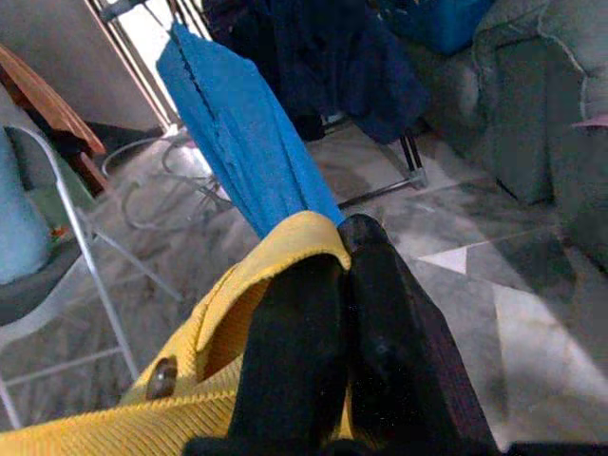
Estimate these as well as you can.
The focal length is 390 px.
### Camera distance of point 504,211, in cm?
109.2

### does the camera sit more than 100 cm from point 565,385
Nope.

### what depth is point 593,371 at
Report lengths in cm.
72.0

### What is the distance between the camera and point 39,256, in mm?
963

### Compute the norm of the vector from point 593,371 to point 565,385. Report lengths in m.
0.058

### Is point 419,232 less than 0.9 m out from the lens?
Nope.

